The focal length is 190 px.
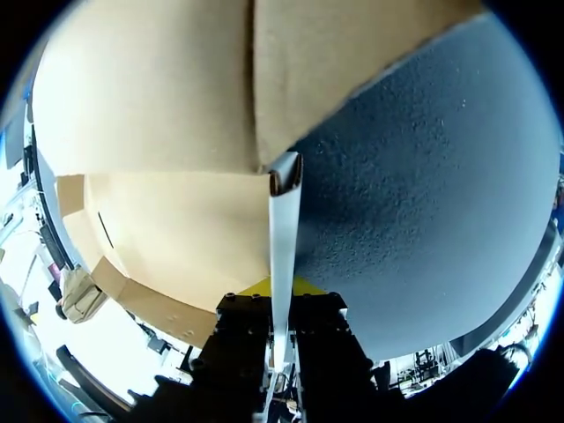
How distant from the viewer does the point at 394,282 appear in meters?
0.10

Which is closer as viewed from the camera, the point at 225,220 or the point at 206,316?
the point at 225,220

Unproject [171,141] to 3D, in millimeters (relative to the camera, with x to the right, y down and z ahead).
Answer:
(-57, -36, 77)

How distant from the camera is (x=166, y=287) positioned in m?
0.13

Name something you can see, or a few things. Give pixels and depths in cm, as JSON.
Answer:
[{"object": "box", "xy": [177, 219], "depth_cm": 9.7}]

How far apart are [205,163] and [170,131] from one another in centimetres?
2.7

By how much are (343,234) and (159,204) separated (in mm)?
107

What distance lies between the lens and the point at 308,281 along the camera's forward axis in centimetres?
10.7

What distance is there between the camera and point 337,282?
104 millimetres

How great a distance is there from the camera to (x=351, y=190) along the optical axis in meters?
0.08

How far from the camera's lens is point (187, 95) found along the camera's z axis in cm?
6.6

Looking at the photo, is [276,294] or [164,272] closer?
[276,294]

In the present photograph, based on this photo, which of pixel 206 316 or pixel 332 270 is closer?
pixel 332 270

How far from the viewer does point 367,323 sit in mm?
125

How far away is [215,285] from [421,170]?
0.464ft

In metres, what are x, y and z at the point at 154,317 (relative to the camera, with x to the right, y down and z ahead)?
(-0.117, 0.096, 0.116)

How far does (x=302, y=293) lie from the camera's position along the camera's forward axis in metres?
0.09

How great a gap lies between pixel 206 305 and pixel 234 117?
14.0cm
